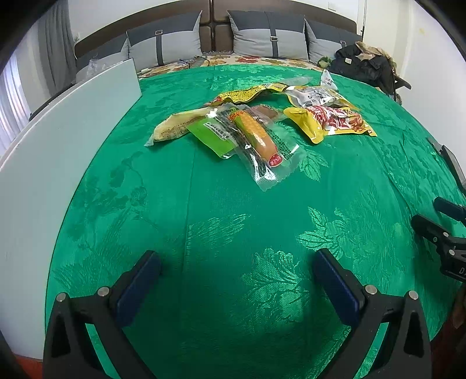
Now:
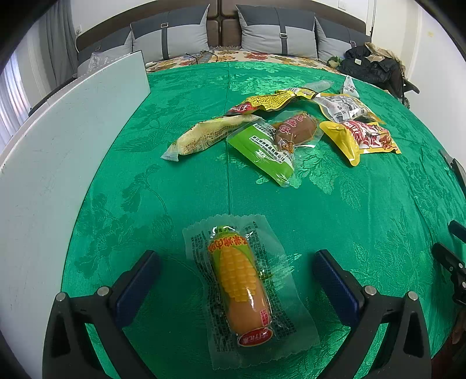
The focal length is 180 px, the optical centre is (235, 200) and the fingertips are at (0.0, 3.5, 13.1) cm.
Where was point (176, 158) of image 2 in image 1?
[152, 143]
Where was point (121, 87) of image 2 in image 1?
[114, 91]
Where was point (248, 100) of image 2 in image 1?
[219, 95]
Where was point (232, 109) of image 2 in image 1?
[205, 104]
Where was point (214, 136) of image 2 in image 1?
[186, 126]
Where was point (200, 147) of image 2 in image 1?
[174, 135]
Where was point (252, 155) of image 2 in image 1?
[205, 137]
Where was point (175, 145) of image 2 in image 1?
[153, 134]
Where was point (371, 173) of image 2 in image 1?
[336, 150]
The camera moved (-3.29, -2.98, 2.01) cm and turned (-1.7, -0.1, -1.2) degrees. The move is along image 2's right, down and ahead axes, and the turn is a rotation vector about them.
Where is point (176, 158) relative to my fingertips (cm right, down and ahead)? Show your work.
In image 1: (152, 143)
Lens distortion: too large to triangulate
Estimated depth ≈ 14.7 cm
Right of the camera ≈ -5.1 cm
Down from the camera ≈ -3.6 cm
From the fingertips = (right, down, depth) − fingertips = (-5.1, -3.6, 14.7) − (0.0, 3.5, 13.1) = (-5.1, -7.1, 1.6) cm
Between the fingers? no
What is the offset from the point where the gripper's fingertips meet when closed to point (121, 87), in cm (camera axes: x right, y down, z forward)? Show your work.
In image 1: (114, 91)
Lens distortion: too large to triangulate
Estimated depth ≈ 18.5 cm
Right of the camera ≈ -16.8 cm
Down from the camera ≈ -16.6 cm
From the fingertips = (right, down, depth) − fingertips = (-16.8, -16.6, 18.5) − (0.0, 3.5, 13.1) = (-16.8, -20.1, 5.4) cm
Between the fingers? no
